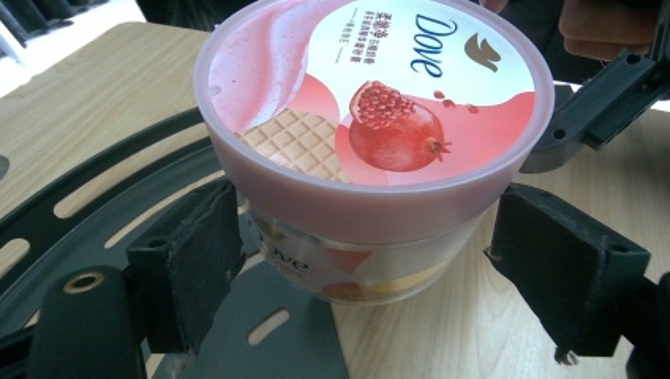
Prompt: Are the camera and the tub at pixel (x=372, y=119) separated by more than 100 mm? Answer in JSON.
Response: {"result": false}

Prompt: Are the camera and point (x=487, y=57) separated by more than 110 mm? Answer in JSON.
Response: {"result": false}

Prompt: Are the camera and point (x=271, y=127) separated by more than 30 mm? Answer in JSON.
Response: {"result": true}

